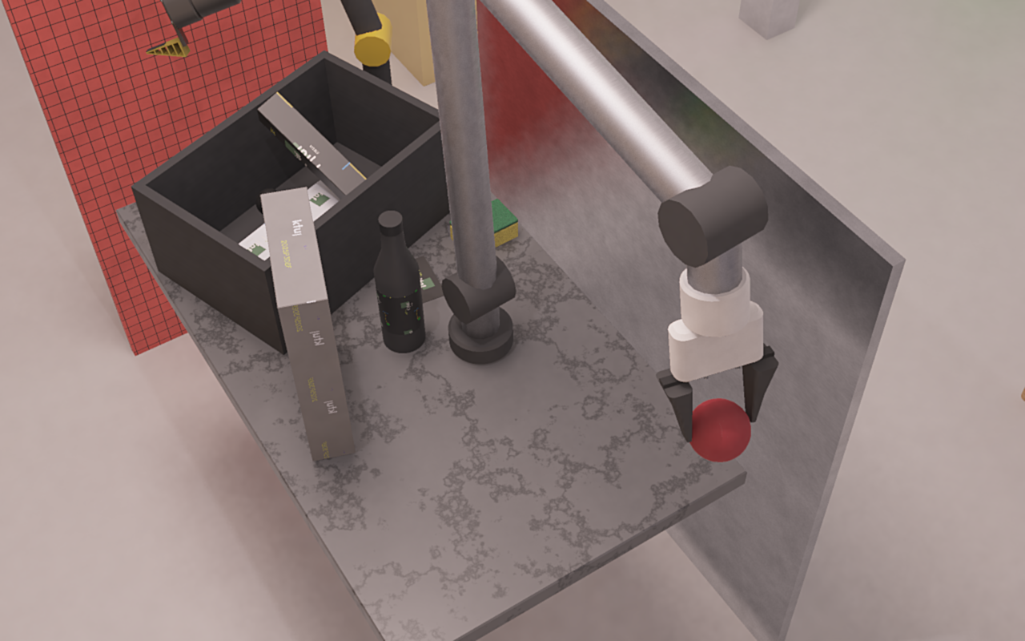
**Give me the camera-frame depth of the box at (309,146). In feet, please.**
Somewhere near 5.9 ft.

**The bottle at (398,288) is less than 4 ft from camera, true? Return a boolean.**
False

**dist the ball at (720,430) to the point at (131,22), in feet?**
My estimate is 4.4 ft.

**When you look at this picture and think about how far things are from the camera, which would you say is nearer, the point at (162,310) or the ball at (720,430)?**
The ball at (720,430) sits closer.

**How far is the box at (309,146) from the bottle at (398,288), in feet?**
Around 0.9 ft.

